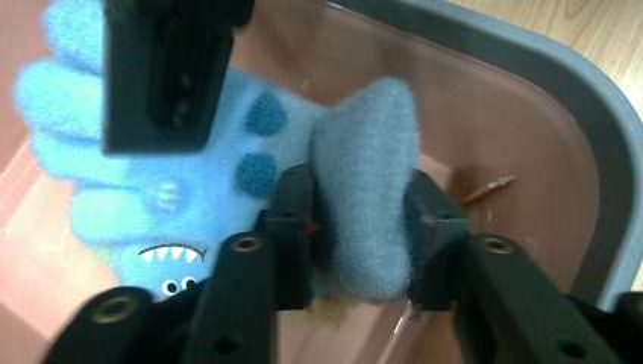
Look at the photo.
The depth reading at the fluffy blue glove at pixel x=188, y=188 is 109 mm.
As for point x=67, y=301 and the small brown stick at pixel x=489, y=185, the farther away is point x=67, y=301.
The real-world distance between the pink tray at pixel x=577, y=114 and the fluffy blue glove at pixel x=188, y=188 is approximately 116 mm.
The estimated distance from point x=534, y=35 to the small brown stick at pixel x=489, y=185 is 65 mm.
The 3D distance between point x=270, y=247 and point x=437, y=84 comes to 84 mm.
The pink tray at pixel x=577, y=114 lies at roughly 87 mm from the camera.
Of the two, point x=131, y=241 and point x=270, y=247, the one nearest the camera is point x=270, y=247.
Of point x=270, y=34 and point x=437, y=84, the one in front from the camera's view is point x=437, y=84.
